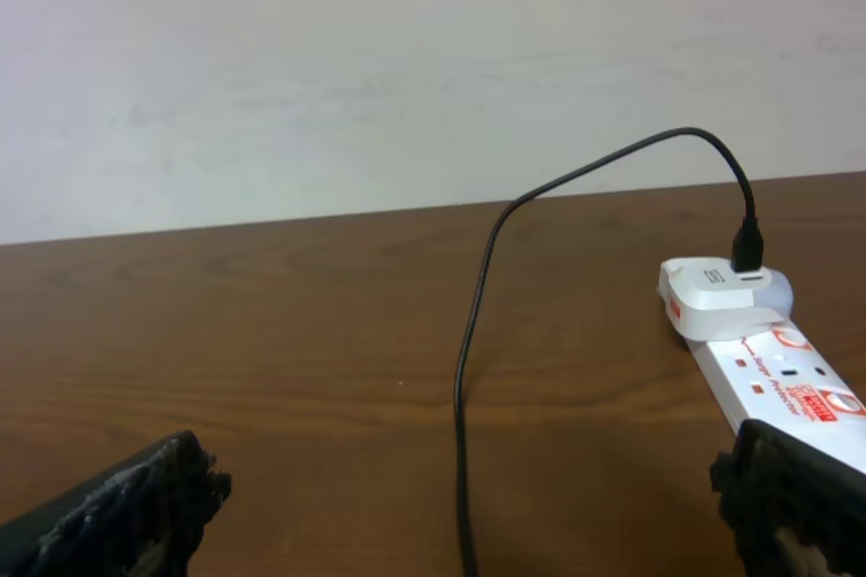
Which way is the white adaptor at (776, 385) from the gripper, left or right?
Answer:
right
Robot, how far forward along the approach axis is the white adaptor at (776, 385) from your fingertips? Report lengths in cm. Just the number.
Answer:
16.9
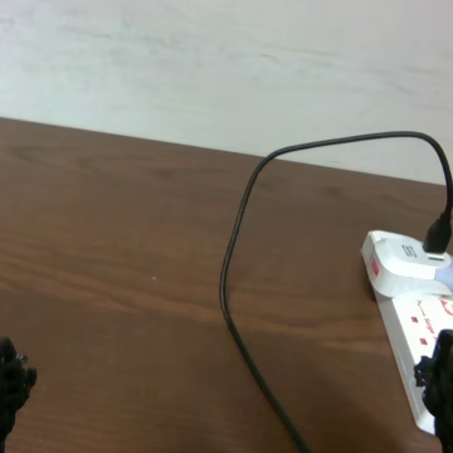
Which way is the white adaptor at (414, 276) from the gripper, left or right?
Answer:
right
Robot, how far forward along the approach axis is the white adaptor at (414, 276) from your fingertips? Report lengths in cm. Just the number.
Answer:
21.7
